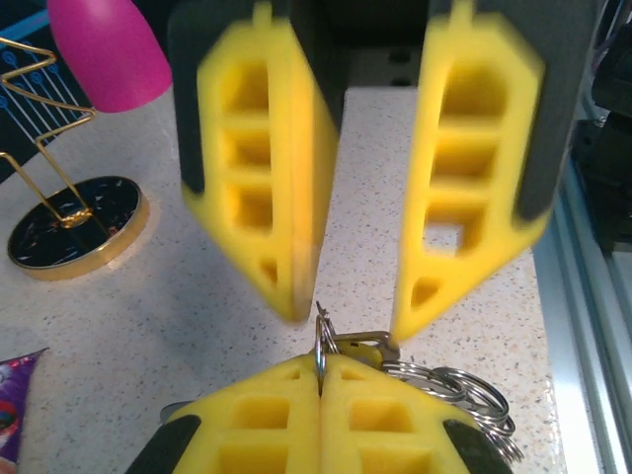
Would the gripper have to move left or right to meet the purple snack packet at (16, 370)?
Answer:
left
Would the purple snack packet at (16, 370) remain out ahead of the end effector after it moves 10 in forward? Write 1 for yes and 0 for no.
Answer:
0
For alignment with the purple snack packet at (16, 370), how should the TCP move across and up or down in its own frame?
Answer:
left by 9.9 in / down by 6.6 in
